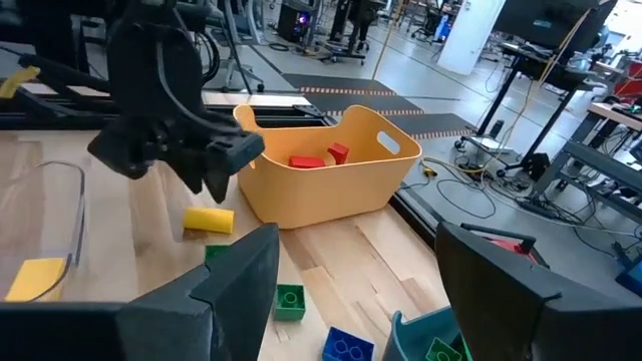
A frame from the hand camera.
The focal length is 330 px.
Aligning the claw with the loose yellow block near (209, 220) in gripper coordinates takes 0.158m to the left and 0.134m down.
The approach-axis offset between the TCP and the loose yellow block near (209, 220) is 0.272m.
